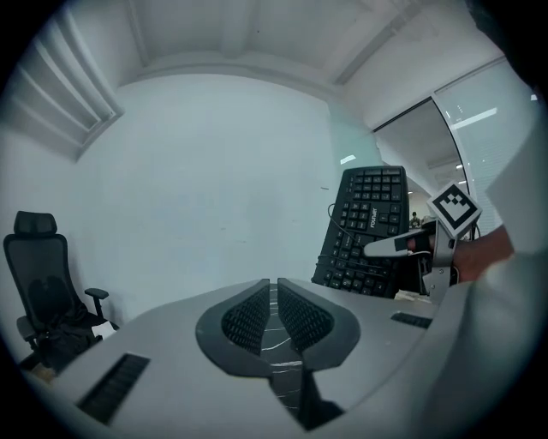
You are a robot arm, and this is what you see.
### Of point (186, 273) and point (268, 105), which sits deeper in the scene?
point (268, 105)

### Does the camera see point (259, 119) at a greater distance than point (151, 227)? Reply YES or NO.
YES

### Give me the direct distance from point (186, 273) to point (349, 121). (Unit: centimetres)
approx. 217.0 cm

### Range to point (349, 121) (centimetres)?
approx. 121.2 cm

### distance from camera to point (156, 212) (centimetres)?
approx. 64.9 cm

